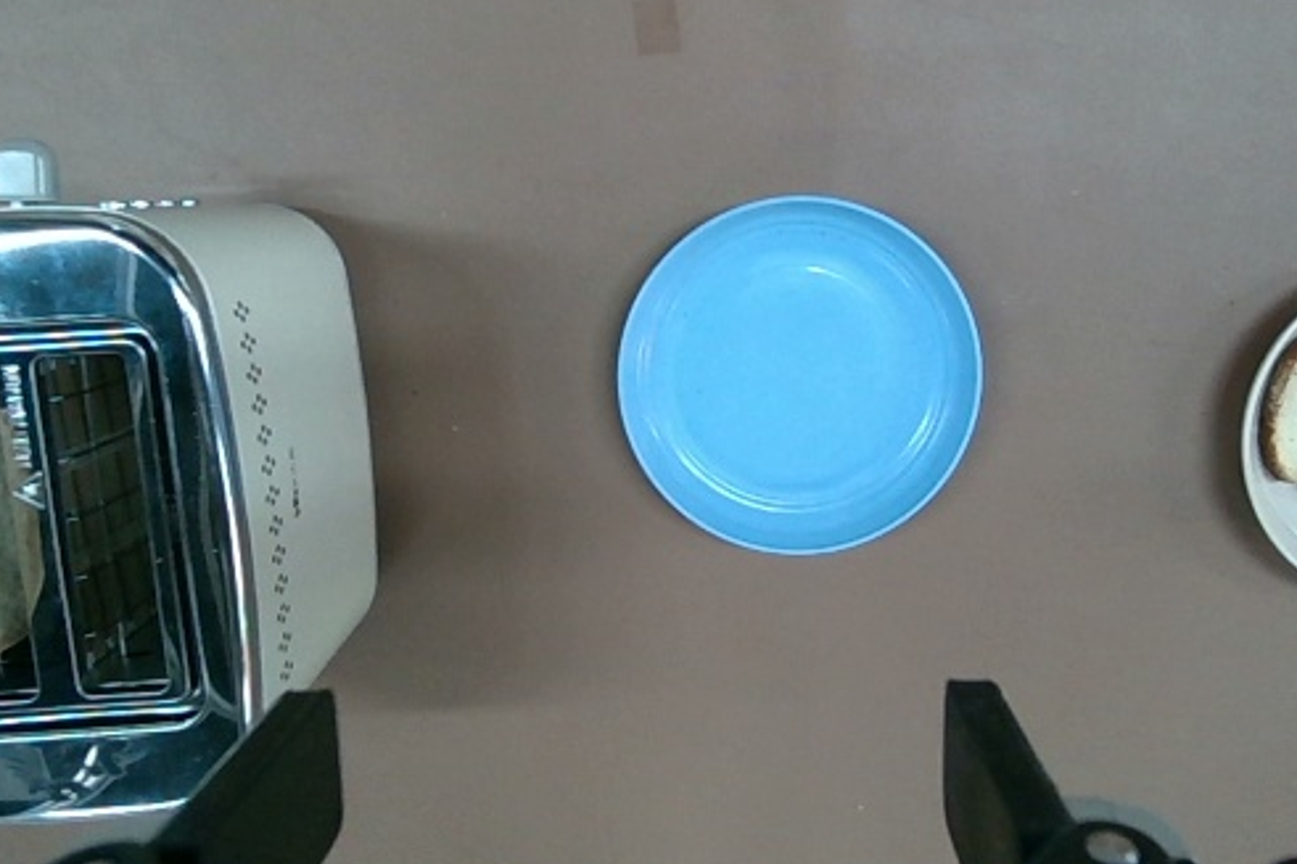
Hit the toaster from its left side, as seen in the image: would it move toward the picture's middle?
yes
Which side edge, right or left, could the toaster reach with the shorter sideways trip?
left
